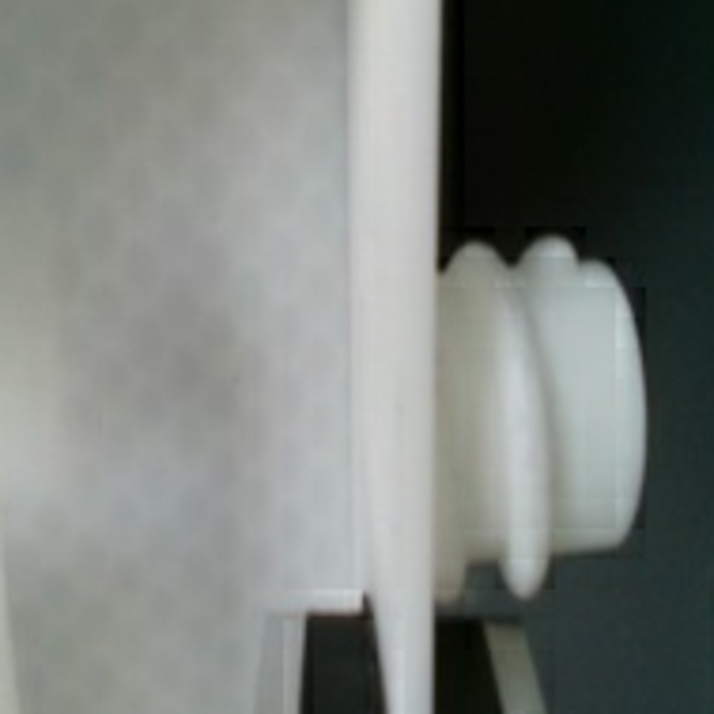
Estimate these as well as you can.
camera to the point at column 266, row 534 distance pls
Estimated at 11.5 cm.
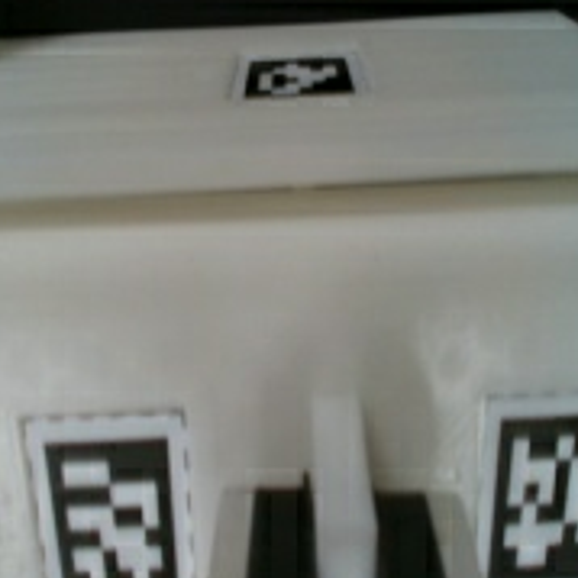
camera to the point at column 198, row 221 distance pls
Estimated at 6.2 cm.
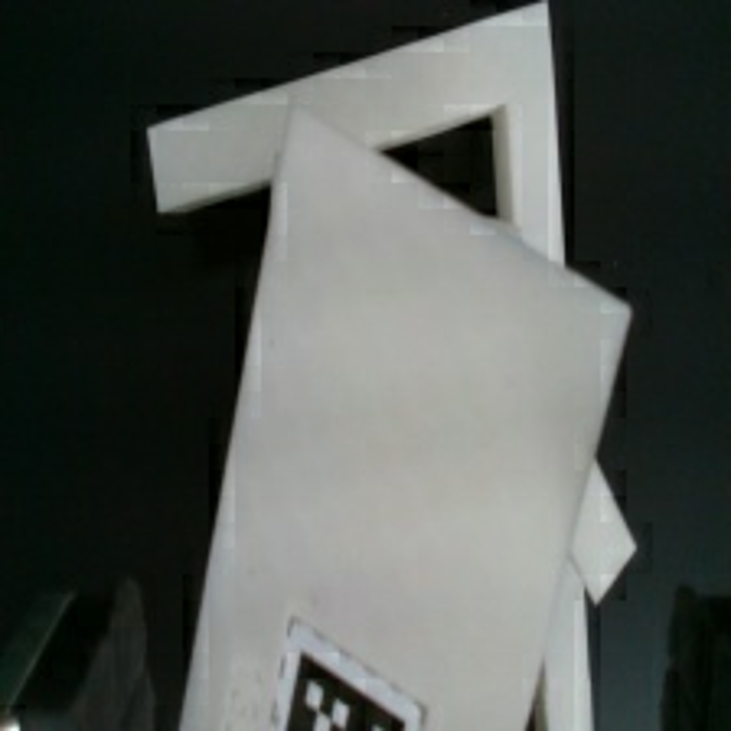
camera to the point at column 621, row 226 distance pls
Estimated at 24.8 cm.
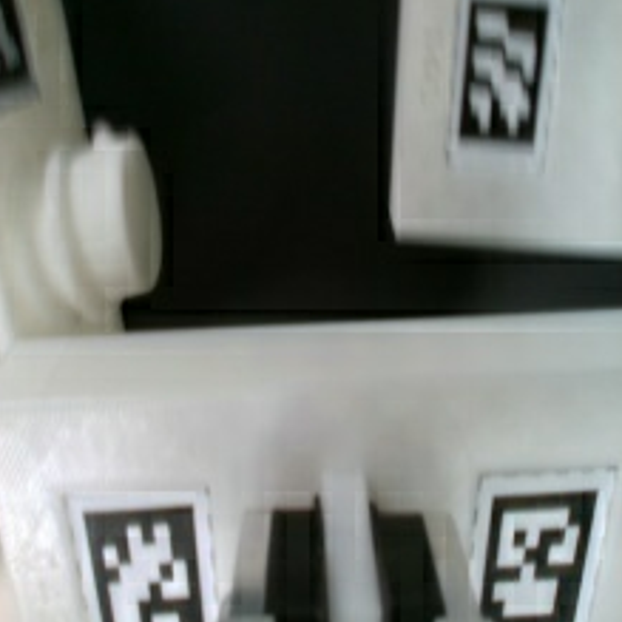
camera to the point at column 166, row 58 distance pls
Estimated at 12.6 cm.
